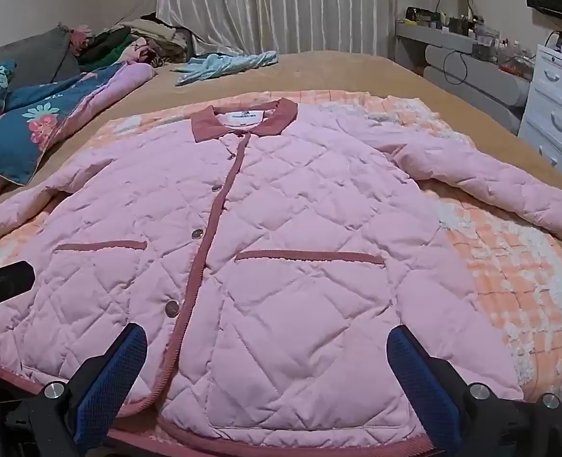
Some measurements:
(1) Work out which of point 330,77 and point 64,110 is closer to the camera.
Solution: Point 64,110
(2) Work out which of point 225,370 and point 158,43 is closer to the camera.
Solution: Point 225,370
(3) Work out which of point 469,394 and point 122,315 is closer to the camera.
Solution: Point 469,394
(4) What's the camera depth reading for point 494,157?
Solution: About 49.1 cm
